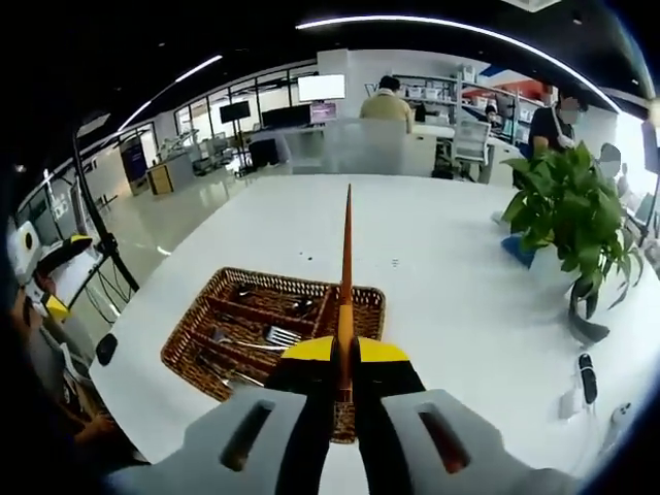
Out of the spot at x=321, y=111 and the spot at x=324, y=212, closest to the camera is the spot at x=324, y=212.
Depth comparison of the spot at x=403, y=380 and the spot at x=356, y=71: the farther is the spot at x=356, y=71.
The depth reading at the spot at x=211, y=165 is 4.7 m.
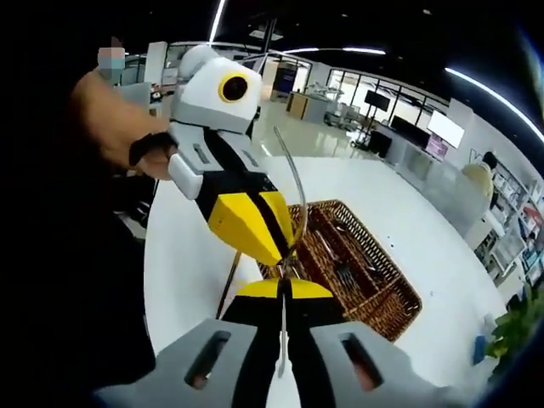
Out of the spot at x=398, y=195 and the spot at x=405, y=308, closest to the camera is the spot at x=405, y=308.
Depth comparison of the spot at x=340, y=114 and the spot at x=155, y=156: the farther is the spot at x=340, y=114.
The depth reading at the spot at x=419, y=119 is 3.7 m.
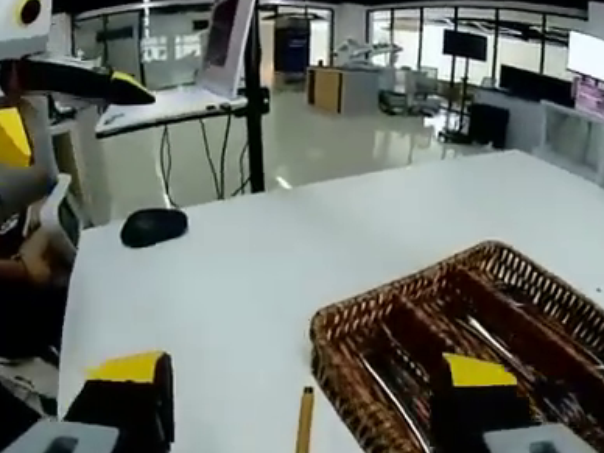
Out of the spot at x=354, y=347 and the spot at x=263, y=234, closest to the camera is the spot at x=354, y=347.
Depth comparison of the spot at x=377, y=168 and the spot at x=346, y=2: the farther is the spot at x=346, y=2.
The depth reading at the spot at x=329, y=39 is 5.8 m.
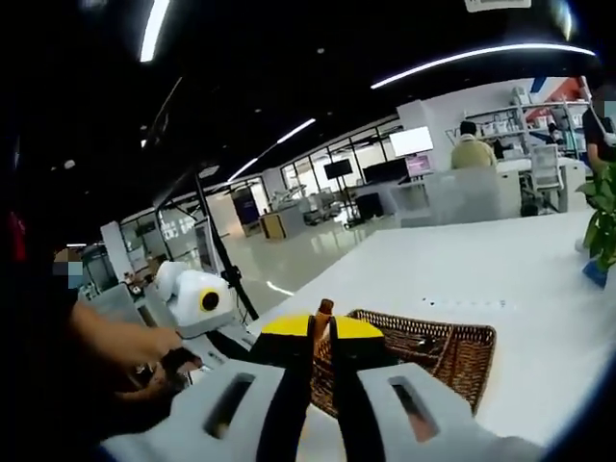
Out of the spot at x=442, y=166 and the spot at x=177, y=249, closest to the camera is the spot at x=442, y=166.
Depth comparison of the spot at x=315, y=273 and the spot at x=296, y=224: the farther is the spot at x=296, y=224.
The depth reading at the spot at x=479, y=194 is 0.9 m.
